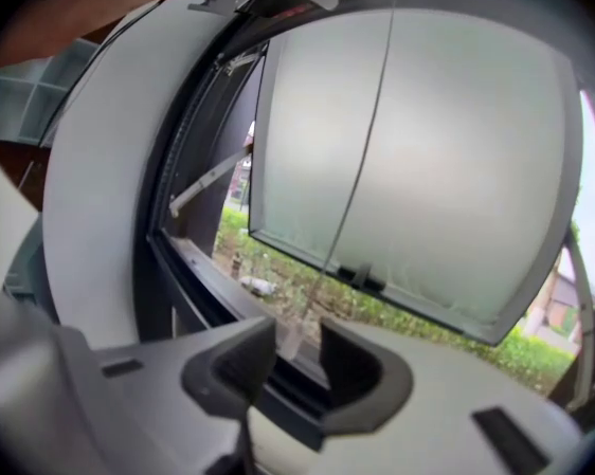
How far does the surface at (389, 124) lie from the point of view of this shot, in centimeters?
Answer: 26.9 cm.
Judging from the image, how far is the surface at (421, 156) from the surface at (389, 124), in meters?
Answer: 0.096 m.
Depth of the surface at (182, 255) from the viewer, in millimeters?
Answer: 241 mm.
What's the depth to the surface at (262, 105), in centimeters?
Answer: 39.1 cm.
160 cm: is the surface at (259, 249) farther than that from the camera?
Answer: Yes.
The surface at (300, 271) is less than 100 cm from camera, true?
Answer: No.
